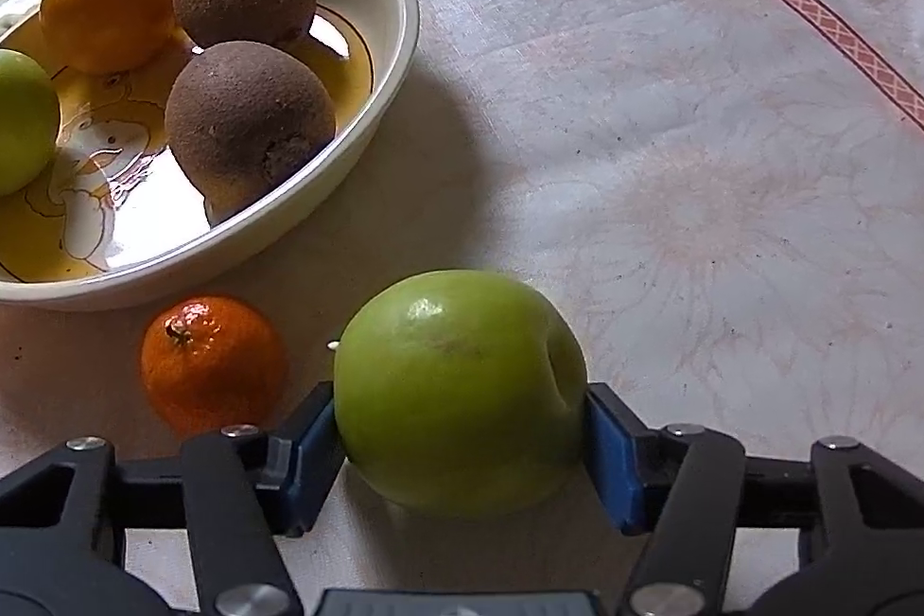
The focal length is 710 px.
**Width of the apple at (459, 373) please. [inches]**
1.7 in

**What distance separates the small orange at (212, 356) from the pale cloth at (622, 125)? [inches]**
5.9 in

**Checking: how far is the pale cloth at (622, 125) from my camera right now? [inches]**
9.1 in

